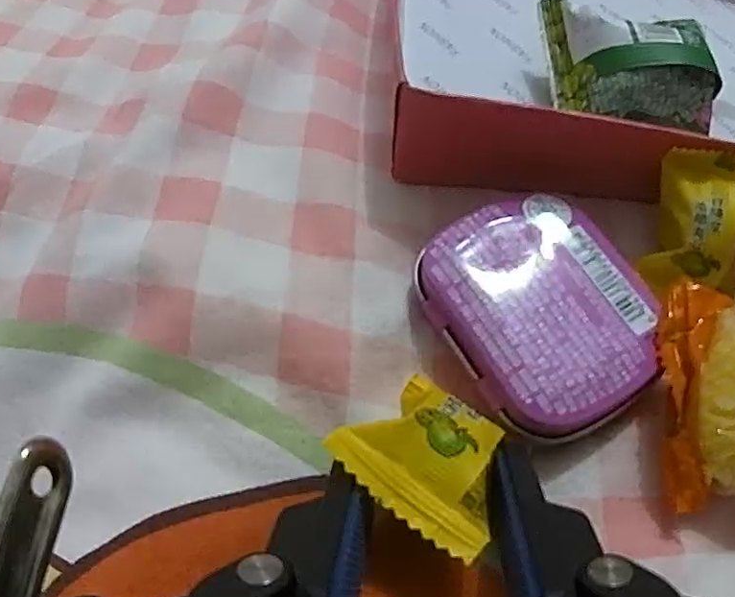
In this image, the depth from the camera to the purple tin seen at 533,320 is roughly 0.124m.
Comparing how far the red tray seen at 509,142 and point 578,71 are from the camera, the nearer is the red tray seen at 509,142.
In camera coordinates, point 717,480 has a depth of 0.102m.
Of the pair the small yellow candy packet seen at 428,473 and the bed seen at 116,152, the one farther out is the bed.
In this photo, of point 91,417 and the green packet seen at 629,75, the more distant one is the green packet seen at 629,75.
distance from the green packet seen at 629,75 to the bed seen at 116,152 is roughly 0.152m
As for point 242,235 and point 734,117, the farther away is point 734,117.
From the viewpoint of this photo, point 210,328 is 0.132m away.
